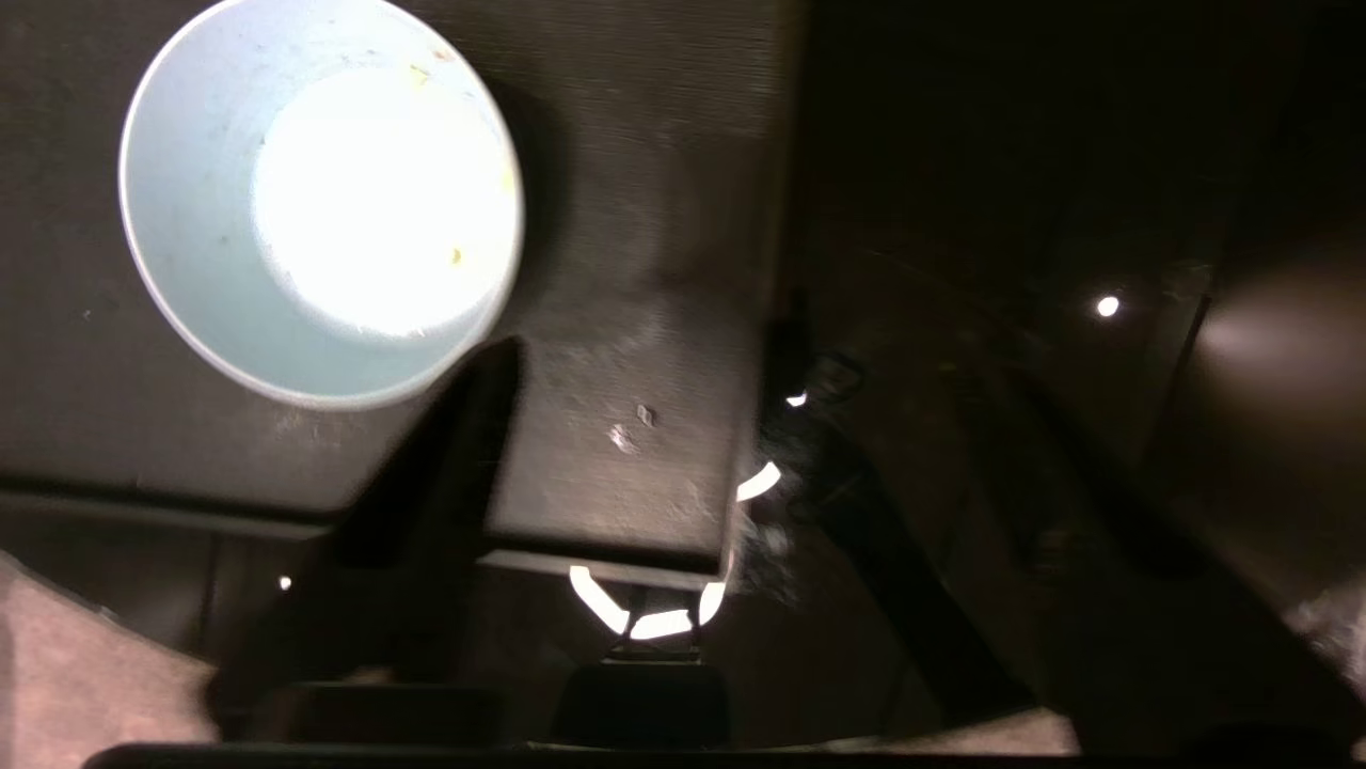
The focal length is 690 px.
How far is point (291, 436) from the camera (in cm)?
24.5
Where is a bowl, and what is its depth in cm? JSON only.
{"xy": [320, 179], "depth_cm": 23.0}
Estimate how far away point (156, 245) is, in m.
0.219
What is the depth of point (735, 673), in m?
0.250
